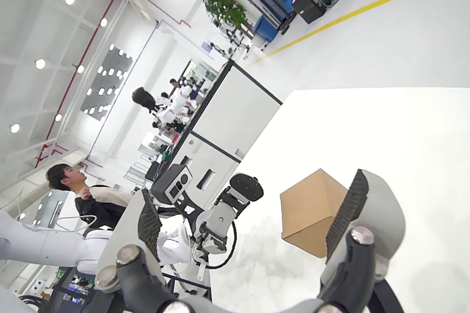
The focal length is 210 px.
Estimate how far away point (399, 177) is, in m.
0.28
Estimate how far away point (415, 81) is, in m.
1.10
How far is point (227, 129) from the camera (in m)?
0.97
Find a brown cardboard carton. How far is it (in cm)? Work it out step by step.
Position in the image: (311, 205)
Endpoints: (296, 246), (321, 169)
Size in the image = sqrt((321 - 296)^2 + (246 - 169)^2) = 81 px
Physical size: about 11.1 cm
Depth = focal length * physical size / size in the image = 210 * 11.1 / 81 = 28.8 cm
